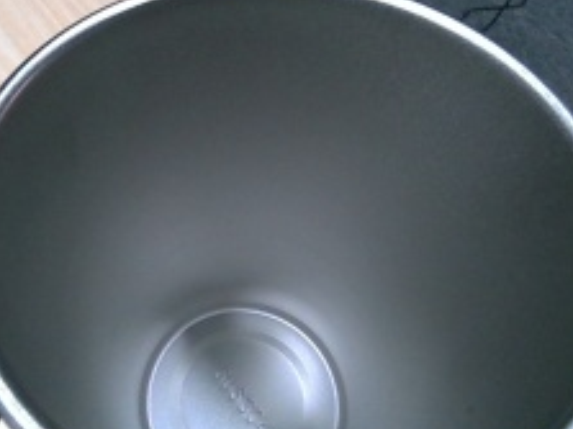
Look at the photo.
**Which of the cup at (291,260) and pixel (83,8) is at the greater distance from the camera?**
It would be pixel (83,8).

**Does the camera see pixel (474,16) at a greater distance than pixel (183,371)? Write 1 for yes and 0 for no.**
1

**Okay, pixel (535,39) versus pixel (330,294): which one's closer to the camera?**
Pixel (330,294).

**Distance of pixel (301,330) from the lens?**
133 millimetres or so.

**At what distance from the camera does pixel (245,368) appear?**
Pixel (245,368) sits about 129 millimetres away.

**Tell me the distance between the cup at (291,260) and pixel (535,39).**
About 1342 millimetres, straight-line.

